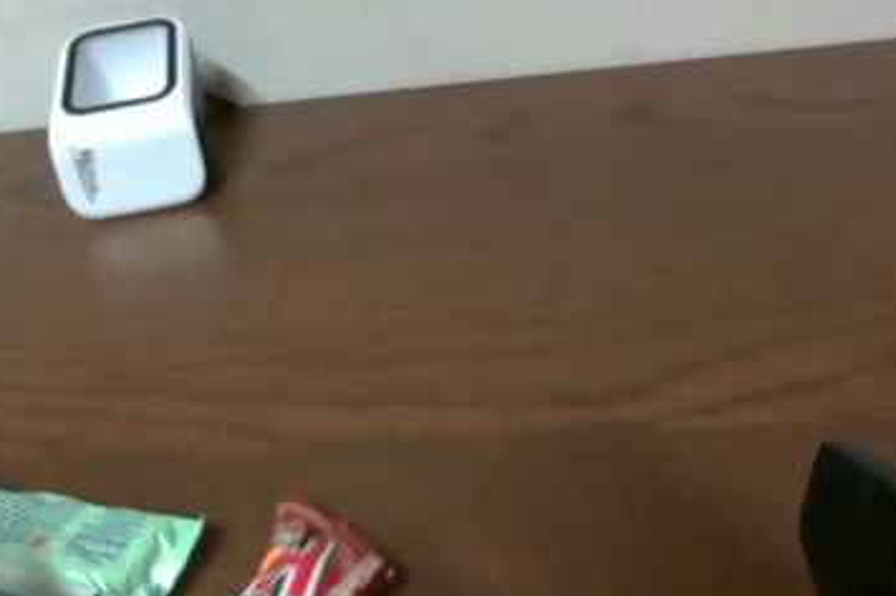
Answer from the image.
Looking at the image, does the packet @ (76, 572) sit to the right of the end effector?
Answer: No
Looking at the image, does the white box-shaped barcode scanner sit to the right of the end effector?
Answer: No
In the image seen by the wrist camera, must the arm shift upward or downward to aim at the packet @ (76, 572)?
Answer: Down
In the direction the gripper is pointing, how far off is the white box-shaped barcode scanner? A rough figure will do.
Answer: 38 cm
